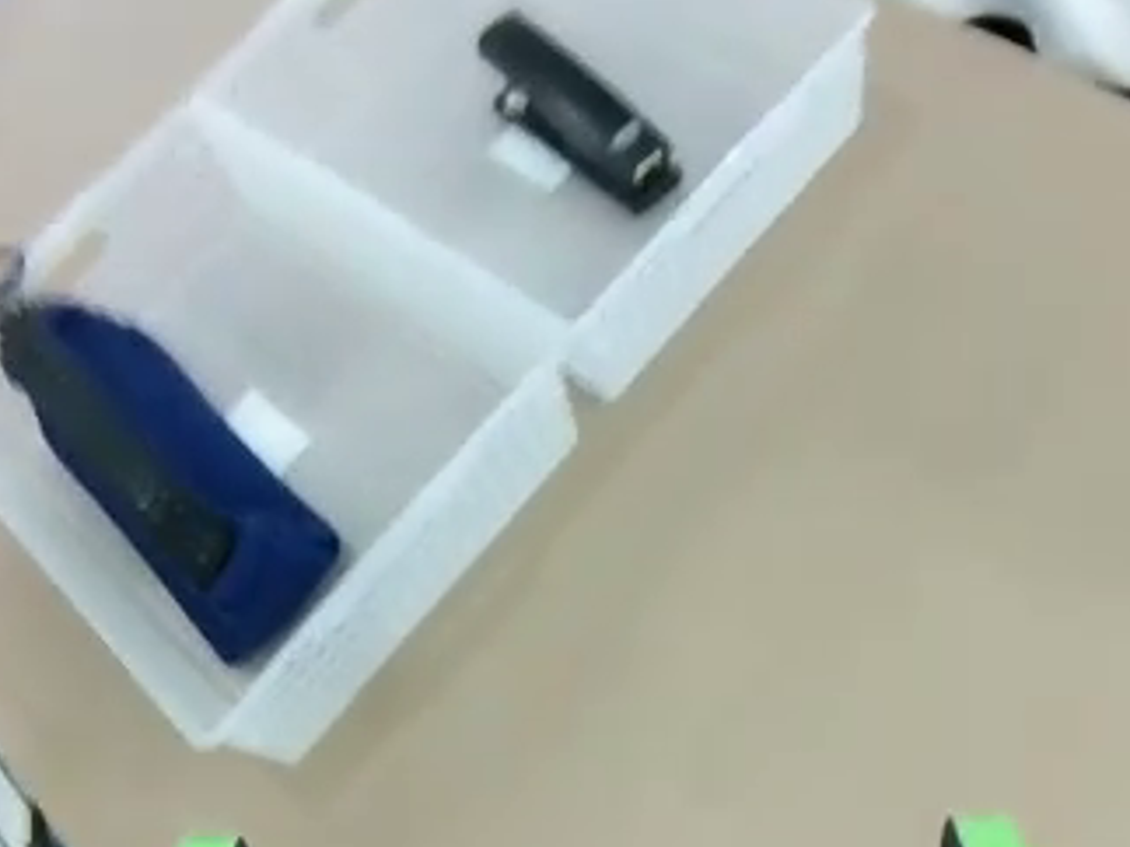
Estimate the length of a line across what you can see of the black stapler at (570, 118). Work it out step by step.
True size ~ 4.1 cm
Endpoints: (549, 144), (604, 80)
Size in the image = sqrt((604 - 549)**2 + (144 - 80)**2) = 84 px
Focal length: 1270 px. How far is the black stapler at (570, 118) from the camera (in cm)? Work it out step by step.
Distance = focal length * true size / size in the image = 1270 * 4.1 / 84 = 62.0 cm
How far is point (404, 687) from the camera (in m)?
0.535
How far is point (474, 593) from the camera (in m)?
0.547
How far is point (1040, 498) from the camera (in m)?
0.494
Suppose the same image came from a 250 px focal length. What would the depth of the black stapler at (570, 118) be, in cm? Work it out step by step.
Distance = focal length * true size / size in the image = 250 * 4.1 / 84 = 12.2 cm
